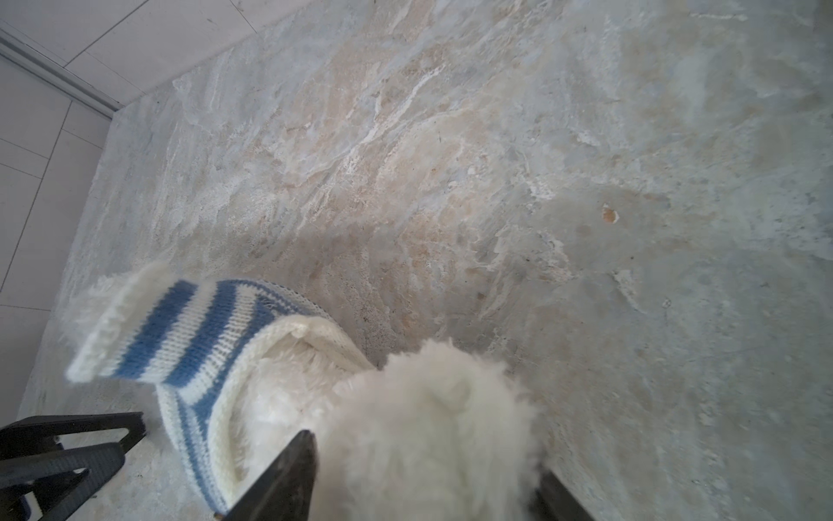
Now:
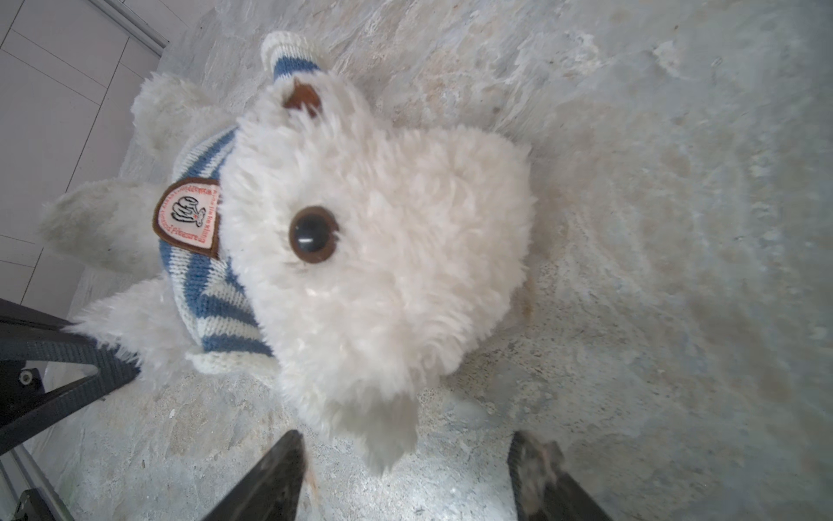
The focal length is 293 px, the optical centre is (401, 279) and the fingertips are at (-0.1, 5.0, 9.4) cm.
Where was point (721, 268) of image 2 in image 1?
[683, 508]
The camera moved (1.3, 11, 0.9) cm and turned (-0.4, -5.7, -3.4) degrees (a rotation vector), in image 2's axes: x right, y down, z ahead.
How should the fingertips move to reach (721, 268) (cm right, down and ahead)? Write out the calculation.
In image 1: (683, 508)
Lens distortion: small
Corrected for the turn = (683, 508) rotated by (0.4, 5.7, 3.4) degrees = (727, 548)
Disparity in y = 548 - 268 = 280 px
Pixels from centre = 548 - 279 = 269 px
Depth = (focal length · move down - pixels from centre · move ahead) / disparity = (293 · 11 - 269 · 0.9) / 280 = (3223 - 242.1) / 280 = 2980.9 / 280 = 10.6 cm
Right of the camera = (x - centre x) · depth / focal length = (721 - 401) · 10.6 / 293 = 11.6 cm
Down from the camera = (y - centre y) · depth / focal length = (268 - 279) · 10.6 / 293 = -0.4 cm
From the fingertips = (right, down, depth) - fingertips = (11.6, -0.4, 10.6) - (-0.1, 5.0, 9.4) = (11.7, -5.4, 1.2) cm
Would the fingertips close on that exact spot? no
